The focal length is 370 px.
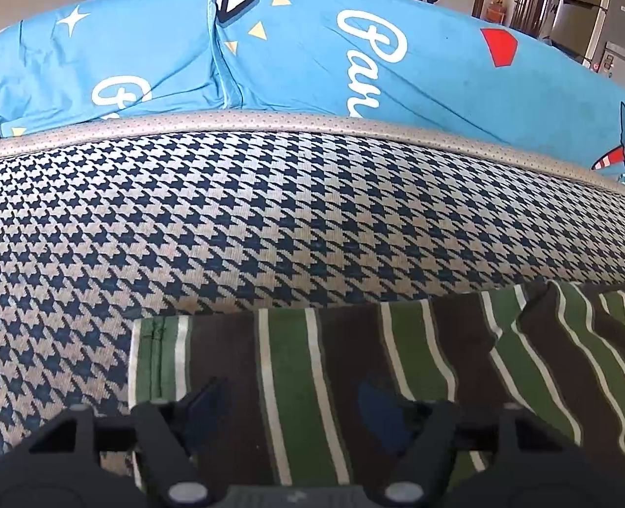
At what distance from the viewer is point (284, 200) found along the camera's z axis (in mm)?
280

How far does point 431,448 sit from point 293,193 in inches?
9.50

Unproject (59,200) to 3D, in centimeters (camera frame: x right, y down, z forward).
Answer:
(-21.9, -5.3, 26.2)

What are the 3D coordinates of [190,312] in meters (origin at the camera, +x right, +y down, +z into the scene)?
(-0.071, 0.033, 0.203)

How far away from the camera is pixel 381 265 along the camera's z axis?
24.5 centimetres

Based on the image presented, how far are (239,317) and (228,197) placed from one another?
0.114 meters

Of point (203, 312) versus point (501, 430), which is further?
point (203, 312)

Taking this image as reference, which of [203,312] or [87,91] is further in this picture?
[87,91]

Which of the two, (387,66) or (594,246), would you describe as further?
(387,66)

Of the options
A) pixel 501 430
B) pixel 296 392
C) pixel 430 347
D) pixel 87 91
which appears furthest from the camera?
pixel 87 91

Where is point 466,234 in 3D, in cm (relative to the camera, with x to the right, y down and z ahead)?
(12.6, -1.8, 28.1)

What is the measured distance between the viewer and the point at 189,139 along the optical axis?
0.332m

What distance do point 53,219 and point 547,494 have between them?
33.4 centimetres

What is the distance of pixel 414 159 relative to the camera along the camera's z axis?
1.167ft

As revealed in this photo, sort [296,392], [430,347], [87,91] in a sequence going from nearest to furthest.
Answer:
[296,392] → [430,347] → [87,91]

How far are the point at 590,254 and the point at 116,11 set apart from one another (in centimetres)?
56.6

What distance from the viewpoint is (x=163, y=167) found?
0.984 ft

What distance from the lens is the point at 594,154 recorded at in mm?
423

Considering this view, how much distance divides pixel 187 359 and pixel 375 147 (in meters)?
0.277

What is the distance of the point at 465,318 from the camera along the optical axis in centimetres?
21.3

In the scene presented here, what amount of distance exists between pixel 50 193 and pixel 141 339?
0.653 feet

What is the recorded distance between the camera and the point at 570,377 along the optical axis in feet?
0.611

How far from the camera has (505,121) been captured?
15.87 inches
